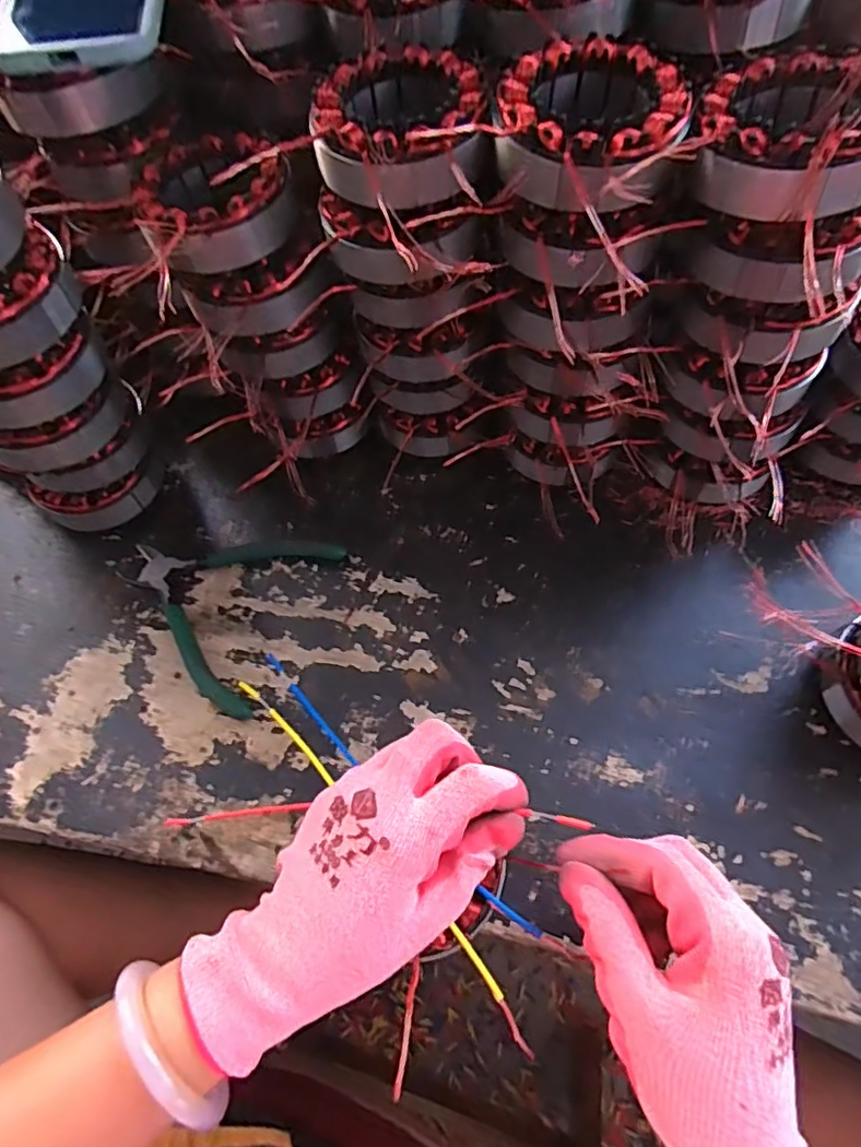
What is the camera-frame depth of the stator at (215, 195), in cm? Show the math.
Opposite edges: (134, 205), (297, 206)
True size across the line of sight ≈ 9.1 cm
Size in pixels = √((297 − 134)² + (206 − 205)²) = 163 px
Focal length ≈ 610 px
Depth = focal length × true size ÷ size in pixels = 610 × 9.1 ÷ 163 = 34.1 cm
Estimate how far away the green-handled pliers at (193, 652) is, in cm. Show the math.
Opposite edges: (140, 555), (348, 555)
True size across the line of sight ≈ 14.4 cm
Size in pixels = 348 − 140 = 208 px
Depth = focal length × true size ÷ size in pixels = 610 × 14.4 ÷ 208 = 42.2 cm
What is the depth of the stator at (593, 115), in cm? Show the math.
Opposite edges: (494, 119), (690, 119)
True size across the line of sight ≈ 9.1 cm
Size in pixels = 690 − 494 = 196 px
Depth = focal length × true size ÷ size in pixels = 610 × 9.1 ÷ 196 = 28.3 cm
